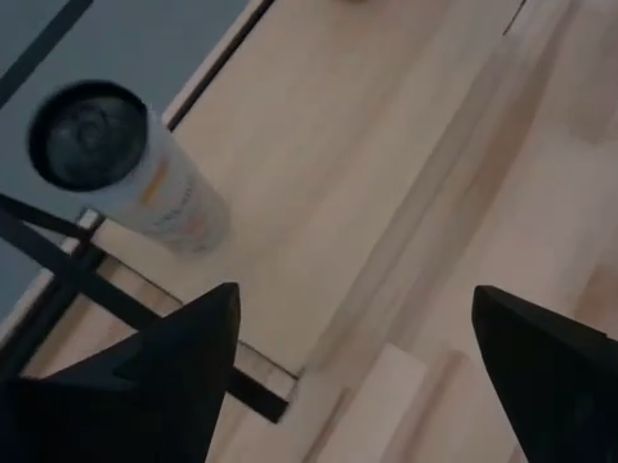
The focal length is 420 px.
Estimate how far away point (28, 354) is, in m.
0.345
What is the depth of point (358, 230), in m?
0.338
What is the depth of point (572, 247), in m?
0.384
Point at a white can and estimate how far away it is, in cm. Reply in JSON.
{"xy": [108, 154], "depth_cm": 18.2}
